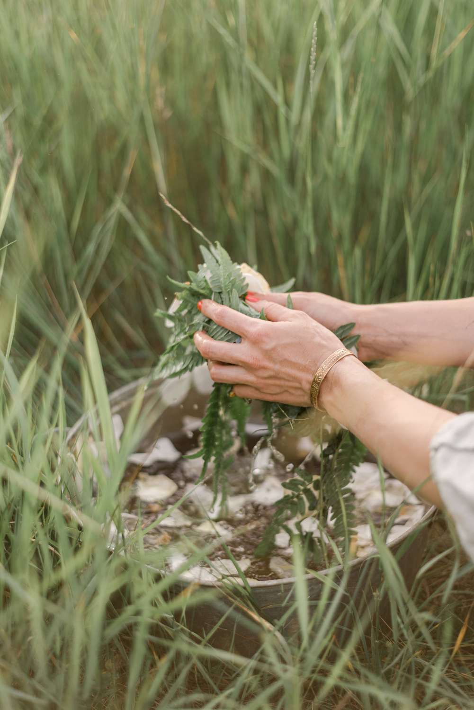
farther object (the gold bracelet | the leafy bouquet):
the leafy bouquet
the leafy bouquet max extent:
45.0 centimetres
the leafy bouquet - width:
22.8 centimetres
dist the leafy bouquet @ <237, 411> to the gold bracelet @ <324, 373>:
20.6 centimetres
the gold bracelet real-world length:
7.1 centimetres
